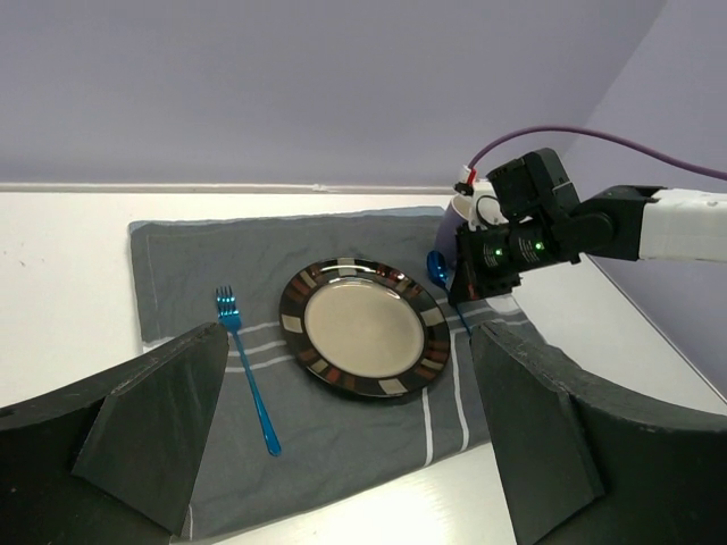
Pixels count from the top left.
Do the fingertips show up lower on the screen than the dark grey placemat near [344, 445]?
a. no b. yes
a.
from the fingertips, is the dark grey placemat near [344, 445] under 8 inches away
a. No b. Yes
a.
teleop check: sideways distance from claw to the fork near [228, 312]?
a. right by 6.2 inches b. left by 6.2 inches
b.
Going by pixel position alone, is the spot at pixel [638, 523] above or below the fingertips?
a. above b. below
b.
